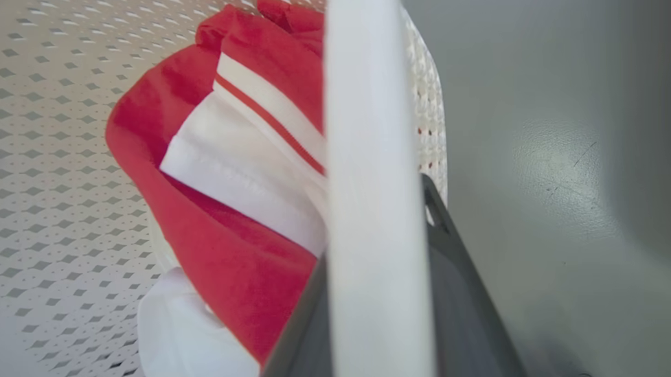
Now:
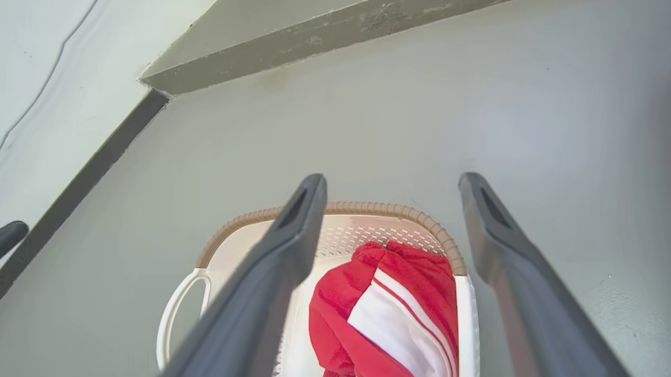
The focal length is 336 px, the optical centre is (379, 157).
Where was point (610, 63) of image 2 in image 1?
out of view
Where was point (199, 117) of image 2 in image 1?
out of view
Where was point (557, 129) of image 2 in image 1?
out of view
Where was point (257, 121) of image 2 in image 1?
out of view
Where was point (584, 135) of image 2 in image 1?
out of view
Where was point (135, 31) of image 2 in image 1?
out of view
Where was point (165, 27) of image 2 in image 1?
out of view
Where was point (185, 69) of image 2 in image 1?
out of view
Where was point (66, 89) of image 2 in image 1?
out of view
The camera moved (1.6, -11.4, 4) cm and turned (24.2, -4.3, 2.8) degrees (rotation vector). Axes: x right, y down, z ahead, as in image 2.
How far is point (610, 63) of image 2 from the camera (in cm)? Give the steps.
Match in image 1: out of view, so can't triangulate
Depth ≈ 37.8 cm
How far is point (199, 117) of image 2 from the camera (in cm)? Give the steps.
Match in image 1: out of view, so can't triangulate
Depth ≈ 70.0 cm
